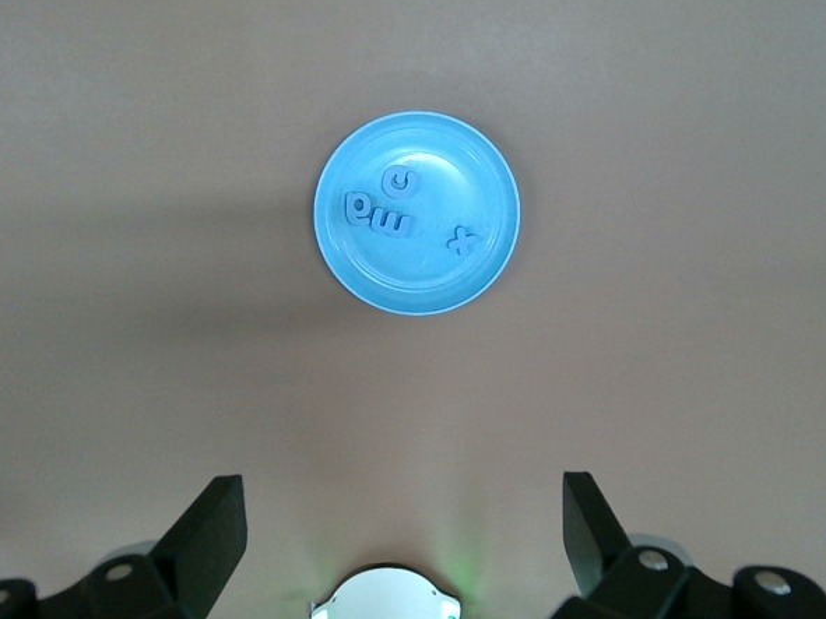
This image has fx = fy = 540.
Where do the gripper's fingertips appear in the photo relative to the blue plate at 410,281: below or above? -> below
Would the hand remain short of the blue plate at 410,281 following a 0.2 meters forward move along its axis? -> yes
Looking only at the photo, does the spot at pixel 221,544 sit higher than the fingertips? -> no
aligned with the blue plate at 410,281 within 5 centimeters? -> yes
